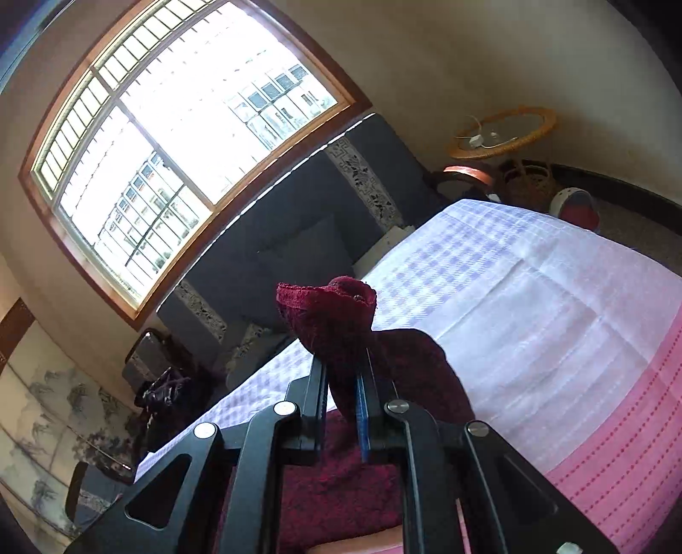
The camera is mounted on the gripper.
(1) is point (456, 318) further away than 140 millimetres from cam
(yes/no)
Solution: yes
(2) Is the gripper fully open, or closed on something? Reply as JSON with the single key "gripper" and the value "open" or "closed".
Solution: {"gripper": "closed"}
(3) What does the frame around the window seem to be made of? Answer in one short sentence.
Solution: The window frame seems to be made of brown wood.
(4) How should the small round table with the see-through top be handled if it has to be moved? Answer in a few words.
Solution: Clear the top, then lift it level.
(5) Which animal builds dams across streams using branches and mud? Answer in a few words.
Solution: The beaver.
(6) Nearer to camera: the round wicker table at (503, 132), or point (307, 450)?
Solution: Point (307, 450) is closer.
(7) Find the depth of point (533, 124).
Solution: It's 640 millimetres away.
